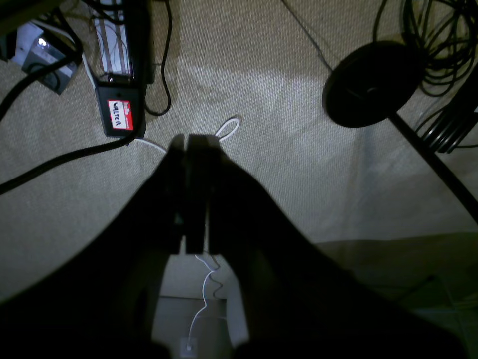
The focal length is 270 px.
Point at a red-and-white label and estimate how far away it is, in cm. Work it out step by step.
Location: (118, 106)
Opposite edges: (118, 100), (123, 129)
Size in the image = sqrt((123 - 118)^2 + (129 - 100)^2) = 29 px
True size ≈ 5.7 cm
Distance from the camera = focal length * true size / size in the image = 270 * 5.7 / 29 = 53.1 cm
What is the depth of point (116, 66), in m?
0.459
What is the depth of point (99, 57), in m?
0.463
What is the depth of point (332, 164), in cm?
65.1
